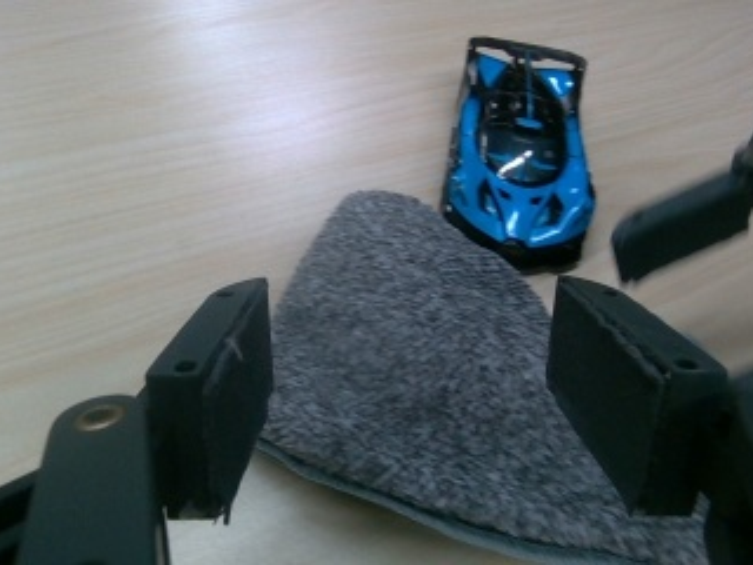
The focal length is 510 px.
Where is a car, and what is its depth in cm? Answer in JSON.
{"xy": [516, 187], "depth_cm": 22.8}
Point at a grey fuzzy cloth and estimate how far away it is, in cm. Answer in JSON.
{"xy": [415, 417], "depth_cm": 15.5}
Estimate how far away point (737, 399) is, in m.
0.063
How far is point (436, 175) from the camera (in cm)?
26.3
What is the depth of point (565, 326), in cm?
8.9
